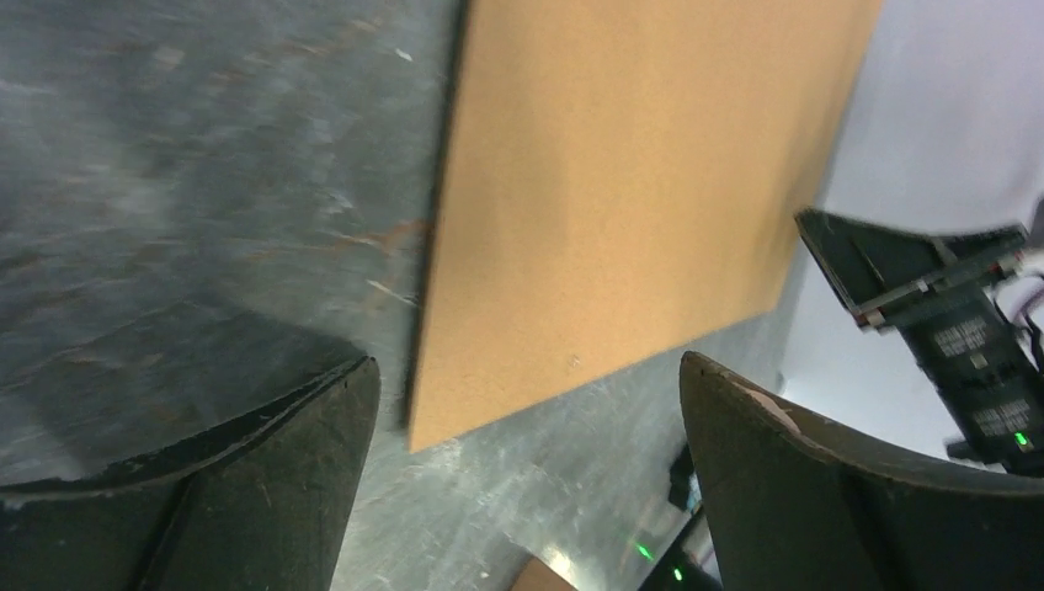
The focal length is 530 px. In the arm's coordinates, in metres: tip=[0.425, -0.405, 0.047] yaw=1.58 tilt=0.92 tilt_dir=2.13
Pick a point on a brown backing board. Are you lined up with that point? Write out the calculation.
Brown backing board: at (646, 111)
Going straight down, the gripper lands at: (447, 326)
Offset right in the image ≈ 0.107 m
Offset up in the image ≈ 0.055 m
Image right, in the arm's axes = (cos(yaw), sin(yaw)) = (cos(1.58), sin(1.58)) = (-0.009, 1.000)
Image up, in the arm's axes = (-sin(yaw), cos(yaw)) = (-1.000, -0.009)
Move = offset right * image right + offset up * image up = 0.107 * (-0.009, 1.000) + 0.055 * (-1.000, -0.009) = (-0.056, 0.107) m
New position = tip + move = (0.425, -0.405) + (-0.056, 0.107) = (0.369, -0.298) m
Distance to move = sqrt((-0.056)^2 + 0.107^2) = 0.121 m
Lined up (within 0.02 m)? 0.121 >= 0.02, so no
